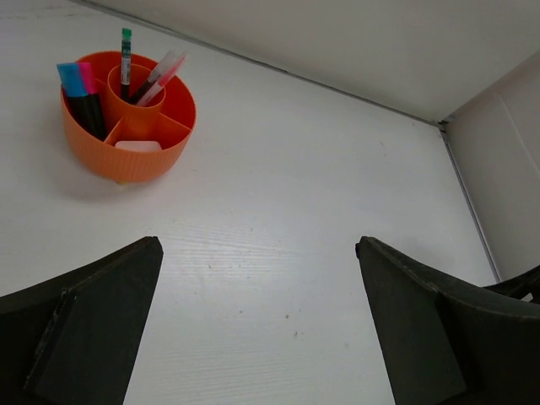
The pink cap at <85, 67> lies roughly 32.7 centimetres from the fingertips.
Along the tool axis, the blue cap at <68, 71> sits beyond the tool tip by 23.9 centimetres.
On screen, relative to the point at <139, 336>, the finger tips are higher.
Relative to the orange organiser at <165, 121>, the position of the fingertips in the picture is lower.
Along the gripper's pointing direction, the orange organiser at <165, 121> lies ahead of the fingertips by 24.9 centimetres.
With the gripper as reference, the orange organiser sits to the left.
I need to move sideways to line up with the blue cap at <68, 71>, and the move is 20.3 centimetres left.
